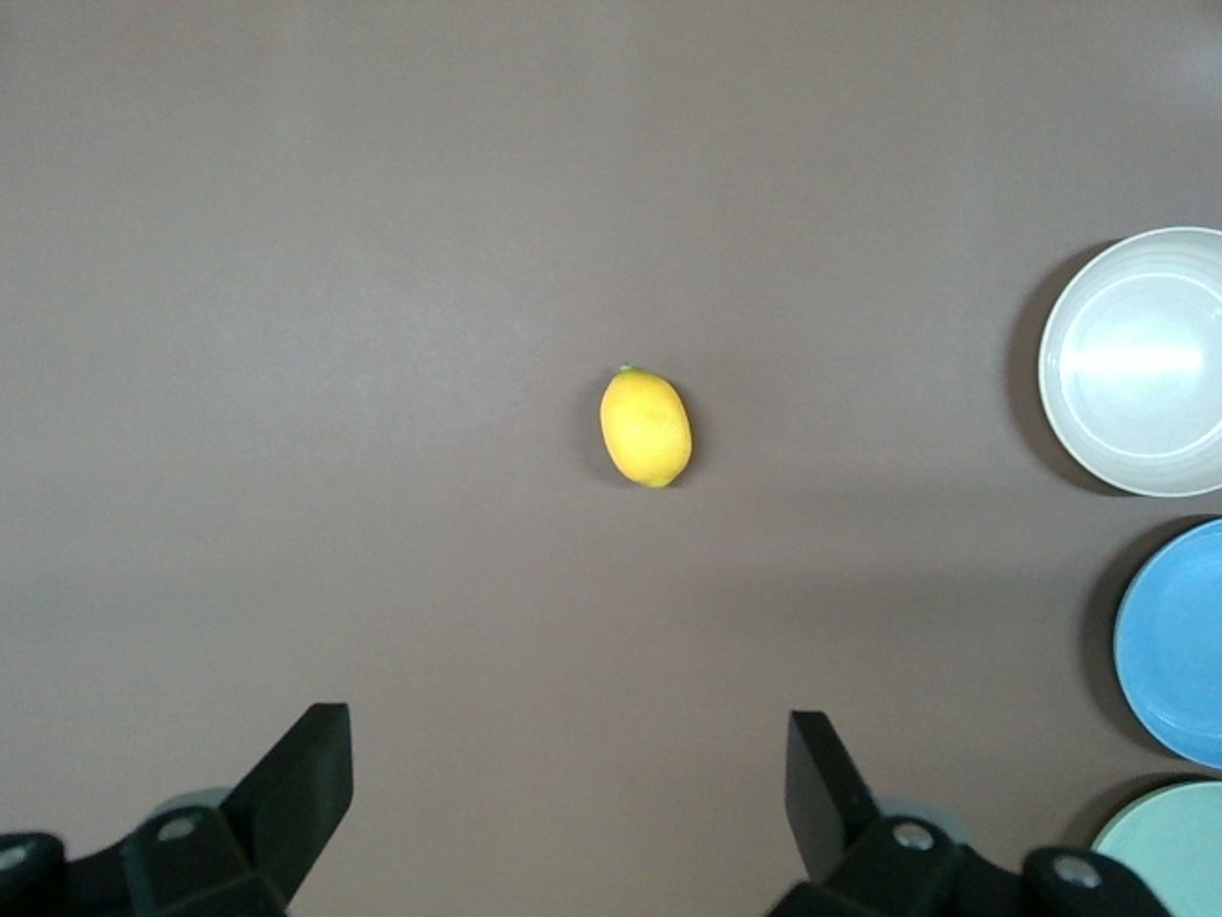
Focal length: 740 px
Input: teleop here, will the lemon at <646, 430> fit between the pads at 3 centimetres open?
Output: No.
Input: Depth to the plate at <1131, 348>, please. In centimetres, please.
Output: Roughly 55.4 centimetres.
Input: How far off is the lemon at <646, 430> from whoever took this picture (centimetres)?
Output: Roughly 52.0 centimetres.
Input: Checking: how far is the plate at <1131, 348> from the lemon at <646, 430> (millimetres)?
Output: Roughly 375 millimetres.
